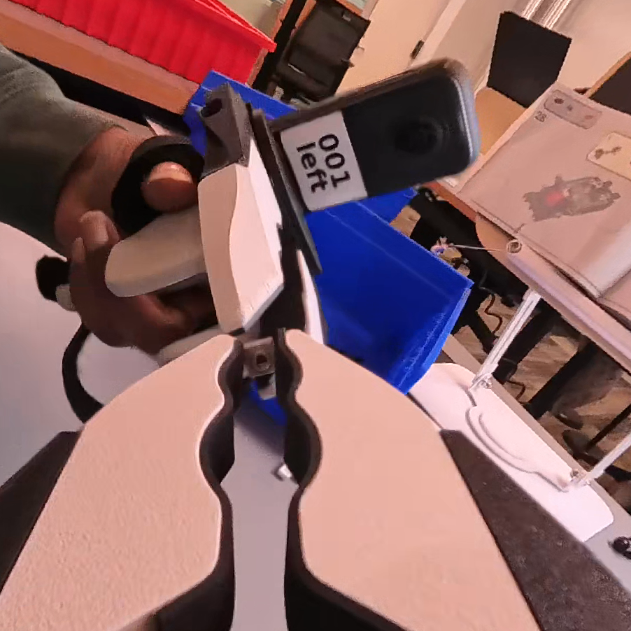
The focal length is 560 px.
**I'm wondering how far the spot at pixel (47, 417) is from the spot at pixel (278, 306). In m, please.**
I get 0.178 m.

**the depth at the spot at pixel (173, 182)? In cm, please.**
The depth is 19.7 cm.

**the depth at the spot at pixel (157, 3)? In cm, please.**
Its depth is about 80.3 cm.

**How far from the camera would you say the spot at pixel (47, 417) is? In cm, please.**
The camera is 28.9 cm from the spot at pixel (47, 417).

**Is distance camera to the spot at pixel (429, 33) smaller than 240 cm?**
no

